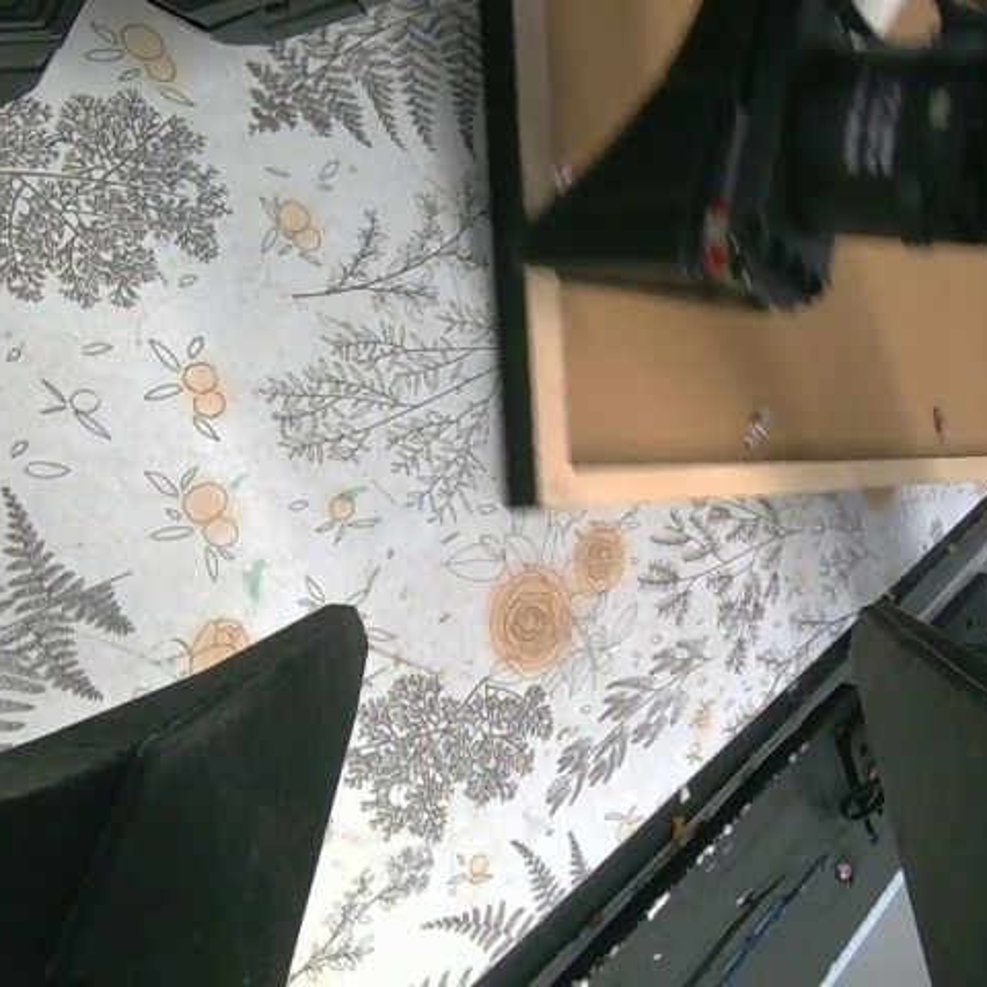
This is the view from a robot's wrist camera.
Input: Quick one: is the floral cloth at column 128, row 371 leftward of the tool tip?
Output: yep
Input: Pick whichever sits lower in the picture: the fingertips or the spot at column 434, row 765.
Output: the spot at column 434, row 765
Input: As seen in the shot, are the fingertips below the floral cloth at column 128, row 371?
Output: yep
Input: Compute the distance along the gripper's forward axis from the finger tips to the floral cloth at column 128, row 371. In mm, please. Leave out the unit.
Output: 104
